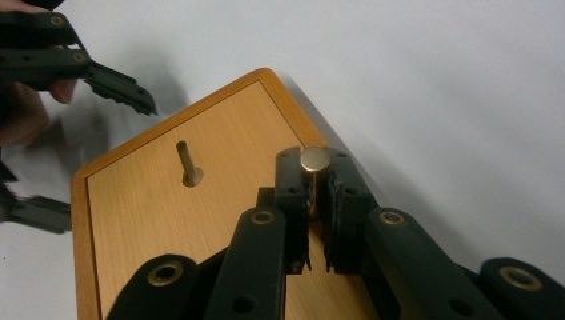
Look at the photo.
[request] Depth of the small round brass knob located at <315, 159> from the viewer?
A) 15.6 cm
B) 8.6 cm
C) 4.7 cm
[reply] B
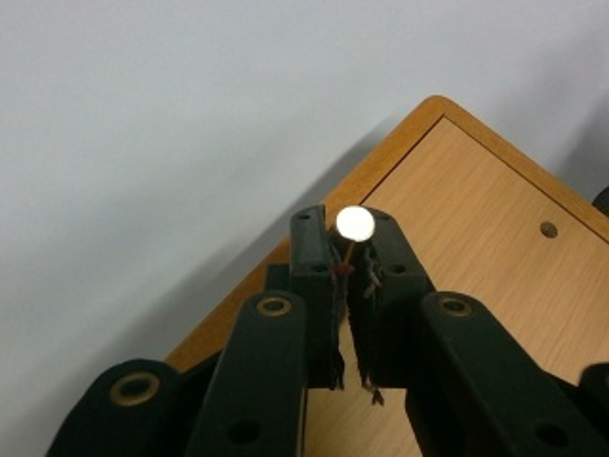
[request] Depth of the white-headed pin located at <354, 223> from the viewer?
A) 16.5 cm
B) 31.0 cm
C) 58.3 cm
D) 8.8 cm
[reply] D
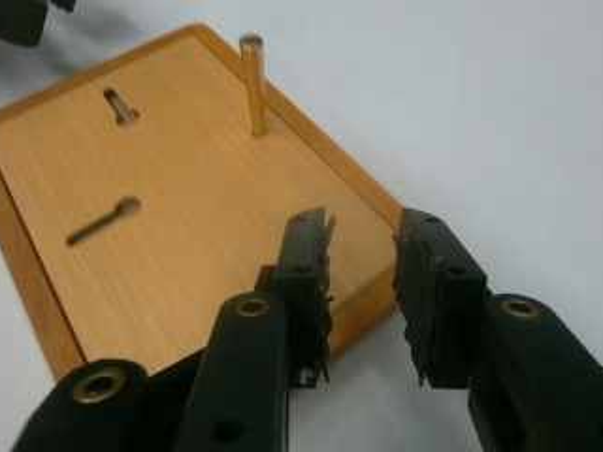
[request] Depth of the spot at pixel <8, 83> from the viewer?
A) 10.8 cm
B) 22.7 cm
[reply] B
